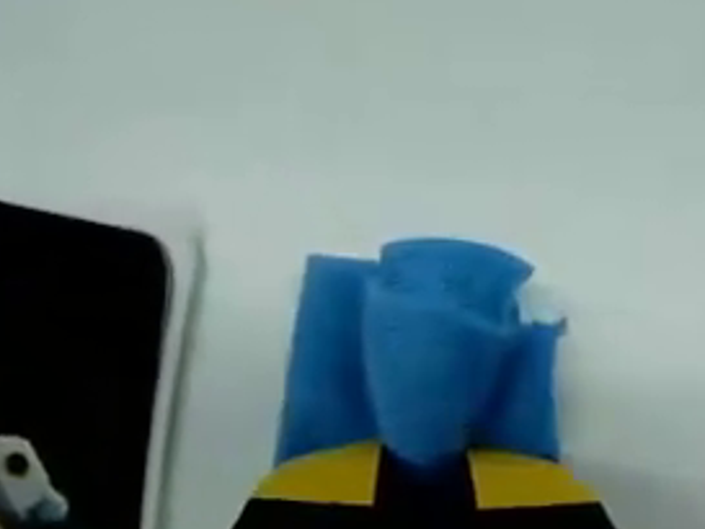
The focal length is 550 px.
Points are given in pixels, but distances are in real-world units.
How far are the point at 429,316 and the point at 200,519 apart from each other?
0.10 metres

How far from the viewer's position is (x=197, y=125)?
0.556 ft

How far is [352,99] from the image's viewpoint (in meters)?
0.15

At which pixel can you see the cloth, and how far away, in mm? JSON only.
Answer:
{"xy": [414, 359], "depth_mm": 106}

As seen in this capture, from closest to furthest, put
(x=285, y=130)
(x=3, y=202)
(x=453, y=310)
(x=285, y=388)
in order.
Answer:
1. (x=453, y=310)
2. (x=285, y=388)
3. (x=285, y=130)
4. (x=3, y=202)

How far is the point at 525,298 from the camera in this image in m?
0.13

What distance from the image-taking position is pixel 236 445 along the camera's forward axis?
0.480 ft

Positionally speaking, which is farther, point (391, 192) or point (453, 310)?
point (391, 192)

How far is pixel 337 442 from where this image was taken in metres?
0.12

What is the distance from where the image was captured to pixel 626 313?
0.12 meters

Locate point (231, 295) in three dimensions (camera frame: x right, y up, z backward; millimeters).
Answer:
(-35, -9, -154)

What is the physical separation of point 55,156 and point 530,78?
0.18m

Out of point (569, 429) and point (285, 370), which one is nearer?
point (569, 429)

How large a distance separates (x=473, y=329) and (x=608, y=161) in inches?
2.40

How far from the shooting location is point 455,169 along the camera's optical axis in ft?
0.46

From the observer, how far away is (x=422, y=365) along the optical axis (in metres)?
0.10

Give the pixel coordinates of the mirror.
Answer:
(19, 359)

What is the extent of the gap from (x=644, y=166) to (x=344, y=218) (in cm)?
8.1

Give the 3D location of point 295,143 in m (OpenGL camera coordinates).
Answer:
(-0.017, 0.035, -0.156)
